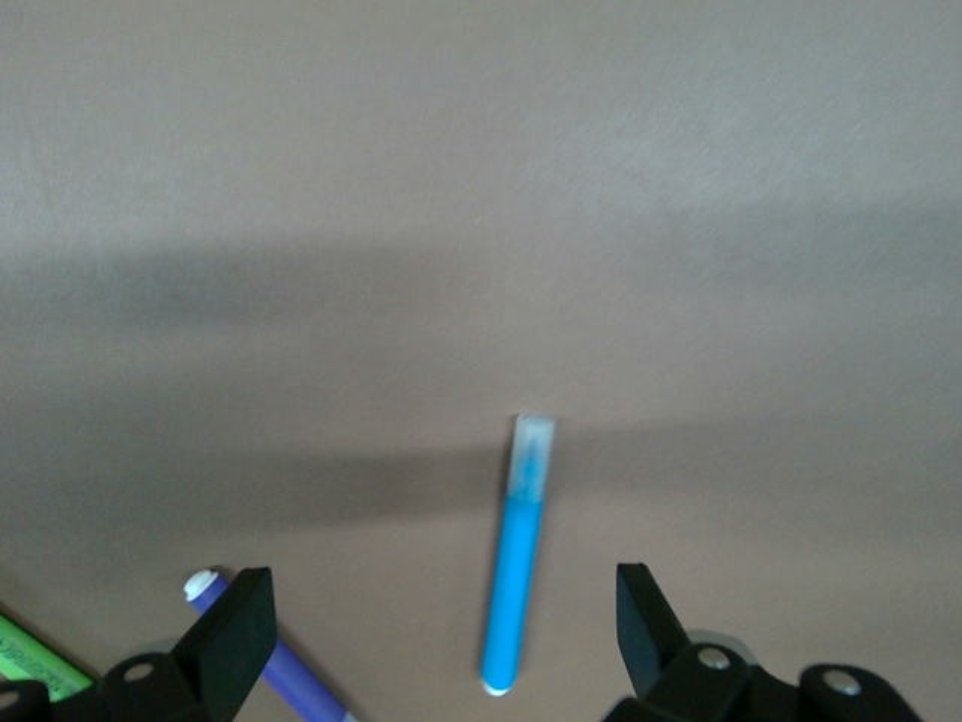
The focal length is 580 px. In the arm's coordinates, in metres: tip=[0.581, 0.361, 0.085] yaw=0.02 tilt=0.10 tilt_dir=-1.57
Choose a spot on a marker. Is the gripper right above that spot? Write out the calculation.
Marker: pixel (532, 429)
Where the gripper would land: (457, 459)
Gap right in the image ≈ 0.031 m
Gap up in the image ≈ 0.013 m
Image right, in the arm's axes = (cos(yaw), sin(yaw)) = (cos(0.02), sin(0.02)) = (1.000, 0.020)
Image up, in the arm's axes = (-sin(yaw), cos(yaw)) = (-0.020, 1.000)
Move = gap right × image right + gap up × image up = 0.031 × (1.000, 0.020) + 0.013 × (-0.020, 1.000) = (0.031, 0.014) m
New position = tip + move = (0.581, 0.361) + (0.031, 0.014) = (0.612, 0.375) m
Length of the move = √(0.031² + 0.014²) = 0.034 m
Lined up (within 0.02 m)? 0.034 ≥ 0.02, so no
